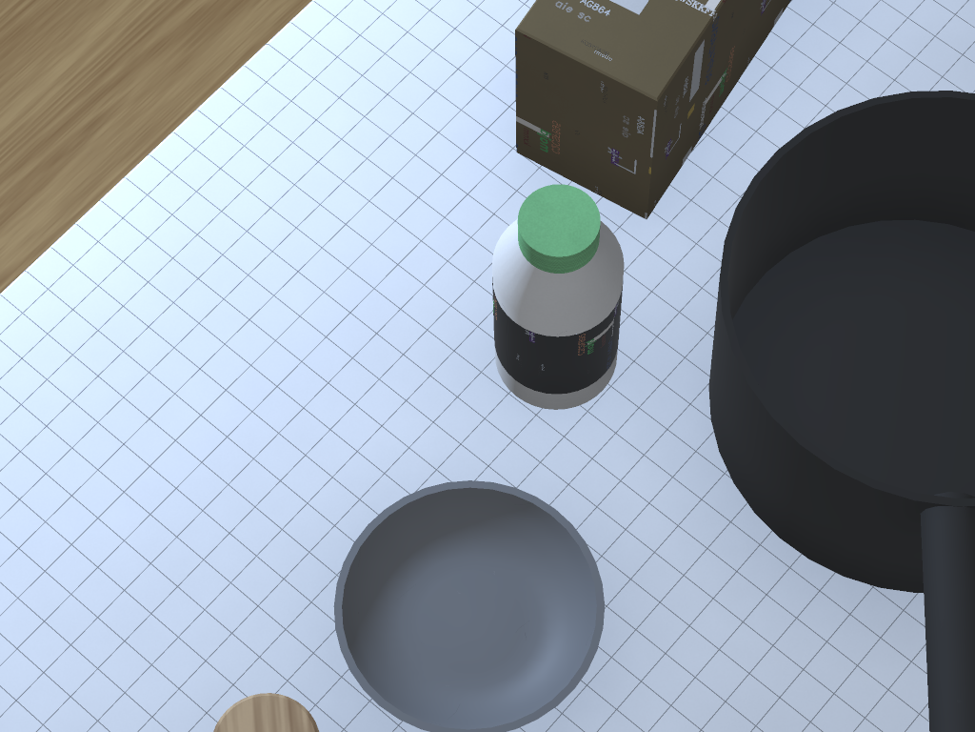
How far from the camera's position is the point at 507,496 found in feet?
2.97

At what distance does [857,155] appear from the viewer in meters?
0.92

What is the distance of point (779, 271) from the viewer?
0.96m

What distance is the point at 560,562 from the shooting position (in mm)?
902

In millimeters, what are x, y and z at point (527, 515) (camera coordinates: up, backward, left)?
(-57, -906, -15)

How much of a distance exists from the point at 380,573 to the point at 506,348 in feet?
0.33

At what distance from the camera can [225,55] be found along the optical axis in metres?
1.98

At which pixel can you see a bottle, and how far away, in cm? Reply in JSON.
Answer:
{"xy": [557, 299], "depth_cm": 86.6}

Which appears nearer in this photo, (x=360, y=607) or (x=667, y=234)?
(x=360, y=607)

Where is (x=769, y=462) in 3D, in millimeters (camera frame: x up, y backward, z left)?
(-36, -869, -104)

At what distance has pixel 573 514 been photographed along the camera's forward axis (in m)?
0.92

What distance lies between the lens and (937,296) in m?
0.96

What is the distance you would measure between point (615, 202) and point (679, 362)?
3.03 inches

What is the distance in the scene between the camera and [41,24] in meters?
1.99

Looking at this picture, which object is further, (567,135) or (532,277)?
(567,135)

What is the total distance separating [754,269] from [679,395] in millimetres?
59

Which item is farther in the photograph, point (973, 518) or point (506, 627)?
point (506, 627)

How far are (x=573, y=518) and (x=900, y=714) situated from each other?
145 millimetres
